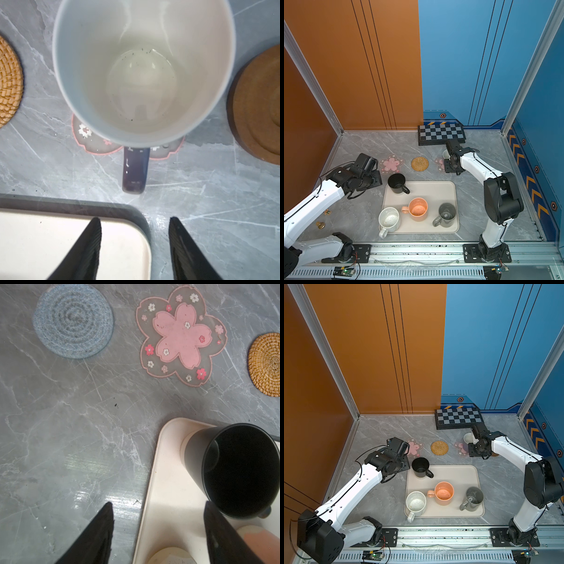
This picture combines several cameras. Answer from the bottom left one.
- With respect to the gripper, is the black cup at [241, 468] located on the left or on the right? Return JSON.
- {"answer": "right"}
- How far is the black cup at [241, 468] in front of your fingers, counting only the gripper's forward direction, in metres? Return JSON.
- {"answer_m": 0.099}
